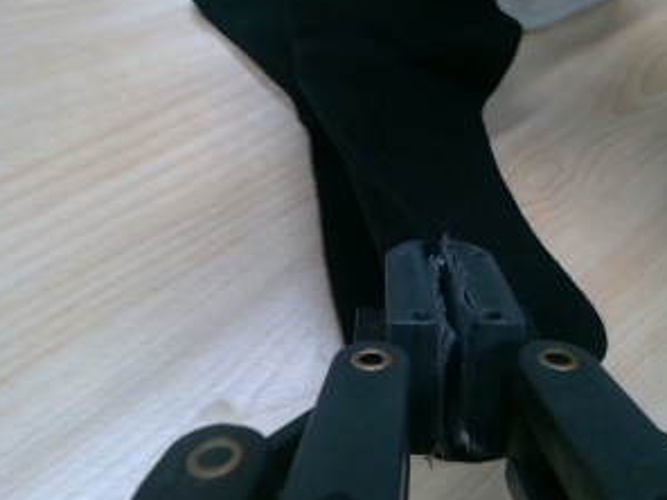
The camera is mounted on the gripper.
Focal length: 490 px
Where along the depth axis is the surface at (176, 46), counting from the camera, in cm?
The distance from the camera to the surface at (176, 46) is 24.6 centimetres.
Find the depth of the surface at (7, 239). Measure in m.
The distance between the lens and the surface at (7, 239) is 0.189 metres.
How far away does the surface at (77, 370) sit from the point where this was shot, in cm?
The surface at (77, 370) lies at roughly 16.6 centimetres from the camera.
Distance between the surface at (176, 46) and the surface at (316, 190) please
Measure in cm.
The real-world distance between the surface at (176, 46) and the surface at (316, 190) is approximately 10.9 centimetres.
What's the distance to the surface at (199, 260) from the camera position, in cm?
From the viewpoint of this photo, the surface at (199, 260) is 18.8 centimetres away.
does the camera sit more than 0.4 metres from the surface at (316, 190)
no
